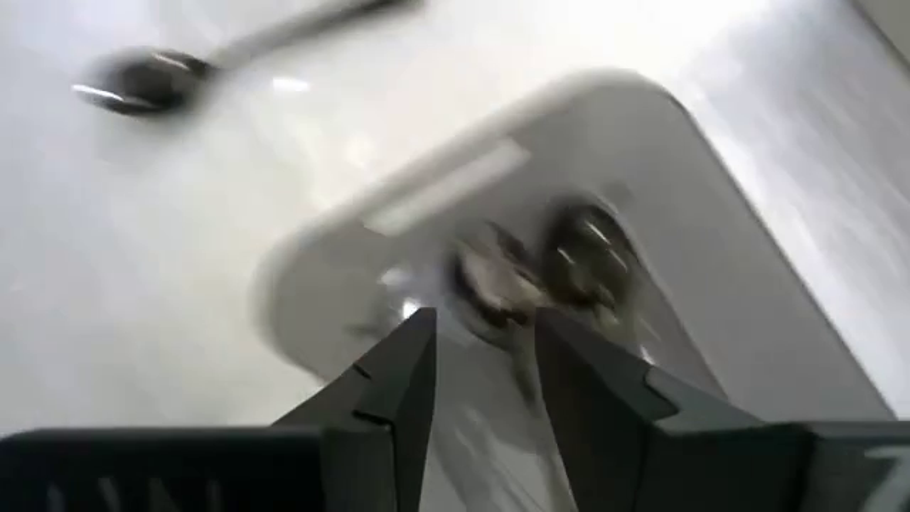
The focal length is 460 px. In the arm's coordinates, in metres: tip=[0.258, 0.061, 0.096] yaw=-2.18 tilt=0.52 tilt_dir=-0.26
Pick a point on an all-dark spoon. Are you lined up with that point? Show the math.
All-dark spoon: at (147, 83)
Going straight down, the gripper lands at: (522, 325)
Offset right in the image ~ -0.189 m
Offset up in the image ~ 0.122 m
Image right, in the arm's axes = (cos(yaw), sin(yaw)) = (cos(-2.18), sin(-2.18)) = (-0.572, -0.820)
Image up, in the arm's axes = (-sin(yaw), cos(yaw)) = (0.820, -0.572)
Move = offset right * image right + offset up * image up = -0.189 * (-0.572, -0.820) + 0.122 * (0.820, -0.572) = (0.208, 0.085) m
New position = tip + move = (0.258, 0.061) + (0.208, 0.085) = (0.466, 0.146) m
Length of the move = sqrt(0.208**2 + 0.085**2) = 0.225 m
Lined up (within 0.02 m)? 0.225 >= 0.02, so no
